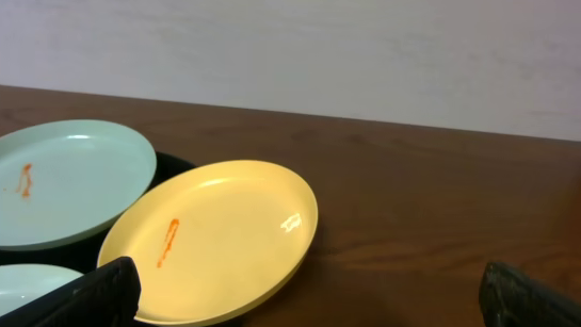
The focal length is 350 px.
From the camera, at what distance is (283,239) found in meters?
0.300

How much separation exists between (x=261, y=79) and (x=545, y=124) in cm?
50.1

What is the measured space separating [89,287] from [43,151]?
390 millimetres

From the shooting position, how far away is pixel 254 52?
21.78 inches

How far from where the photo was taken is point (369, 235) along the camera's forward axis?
35.7 cm

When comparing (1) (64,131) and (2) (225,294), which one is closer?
(2) (225,294)

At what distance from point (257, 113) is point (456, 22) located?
1.128ft

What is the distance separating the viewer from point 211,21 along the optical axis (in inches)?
20.92

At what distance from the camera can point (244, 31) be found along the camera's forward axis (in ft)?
1.758

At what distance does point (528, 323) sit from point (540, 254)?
352 millimetres

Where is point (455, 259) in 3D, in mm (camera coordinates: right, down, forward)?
(165, 96, 336)

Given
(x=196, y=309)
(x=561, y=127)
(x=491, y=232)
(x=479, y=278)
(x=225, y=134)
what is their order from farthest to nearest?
(x=561, y=127) > (x=225, y=134) > (x=491, y=232) > (x=479, y=278) > (x=196, y=309)

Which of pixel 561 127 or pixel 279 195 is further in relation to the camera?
pixel 561 127

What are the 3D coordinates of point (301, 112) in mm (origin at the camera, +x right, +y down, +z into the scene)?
(19, -89, 603)

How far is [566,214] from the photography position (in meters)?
0.411

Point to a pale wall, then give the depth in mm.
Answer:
[340, 36], 532 mm

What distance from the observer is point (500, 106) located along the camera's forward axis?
57.3 cm

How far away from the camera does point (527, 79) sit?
1.795 ft
